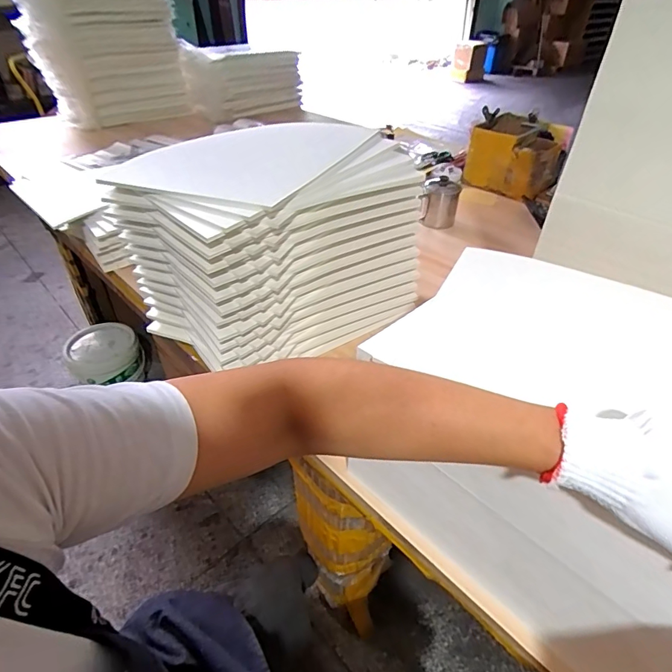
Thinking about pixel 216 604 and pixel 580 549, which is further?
pixel 216 604

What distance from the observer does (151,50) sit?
67.89 inches

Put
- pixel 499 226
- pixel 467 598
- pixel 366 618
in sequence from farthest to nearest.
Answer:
pixel 499 226, pixel 366 618, pixel 467 598

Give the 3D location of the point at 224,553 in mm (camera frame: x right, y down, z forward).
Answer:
(-331, 647, 1310)

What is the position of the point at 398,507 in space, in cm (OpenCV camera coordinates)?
(7.3, 20.1, 51.5)

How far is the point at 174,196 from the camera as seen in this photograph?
533mm

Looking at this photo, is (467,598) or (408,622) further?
(408,622)

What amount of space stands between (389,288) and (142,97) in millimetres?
1649

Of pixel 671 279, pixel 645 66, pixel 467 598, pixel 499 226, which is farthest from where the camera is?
pixel 499 226

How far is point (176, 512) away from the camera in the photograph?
4.539 feet

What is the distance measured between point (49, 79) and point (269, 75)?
856 mm

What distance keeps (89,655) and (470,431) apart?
0.256 meters

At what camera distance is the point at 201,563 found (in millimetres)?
1283

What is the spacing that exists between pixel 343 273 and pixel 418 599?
101.0 centimetres

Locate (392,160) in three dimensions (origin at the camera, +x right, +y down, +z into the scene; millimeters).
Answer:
(89, -276, 692)

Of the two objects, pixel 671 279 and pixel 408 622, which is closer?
pixel 671 279

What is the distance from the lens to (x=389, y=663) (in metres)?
1.104

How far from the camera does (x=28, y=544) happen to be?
0.217 meters

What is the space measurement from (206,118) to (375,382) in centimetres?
191.0

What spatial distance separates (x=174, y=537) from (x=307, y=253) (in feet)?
3.694

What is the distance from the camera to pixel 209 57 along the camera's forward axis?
1781 mm

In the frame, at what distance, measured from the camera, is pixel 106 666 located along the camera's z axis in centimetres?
25.0

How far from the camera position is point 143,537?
1330mm
